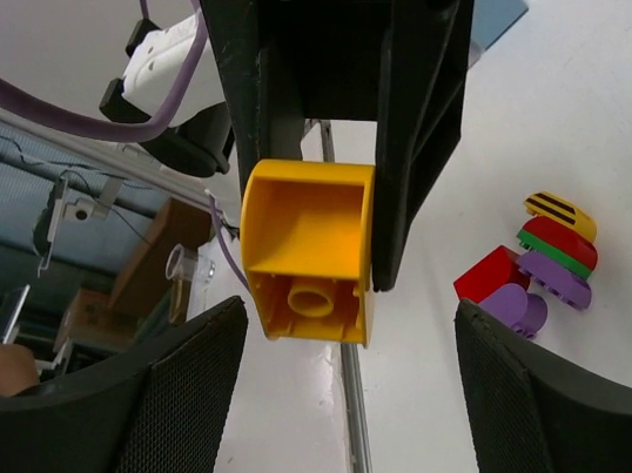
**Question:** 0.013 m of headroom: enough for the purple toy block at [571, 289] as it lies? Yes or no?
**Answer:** No

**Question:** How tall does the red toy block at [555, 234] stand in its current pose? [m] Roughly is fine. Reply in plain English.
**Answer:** Its top is 0.03 m up.

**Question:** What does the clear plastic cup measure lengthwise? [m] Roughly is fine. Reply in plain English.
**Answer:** I make the clear plastic cup about 0.11 m.

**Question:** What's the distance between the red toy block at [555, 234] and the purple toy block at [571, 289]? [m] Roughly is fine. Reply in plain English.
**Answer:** I'd say 0.05 m.

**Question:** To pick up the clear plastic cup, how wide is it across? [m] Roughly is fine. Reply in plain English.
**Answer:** 0.08 m wide.

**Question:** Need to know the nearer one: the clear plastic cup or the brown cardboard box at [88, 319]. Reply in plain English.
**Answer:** Should be the clear plastic cup.

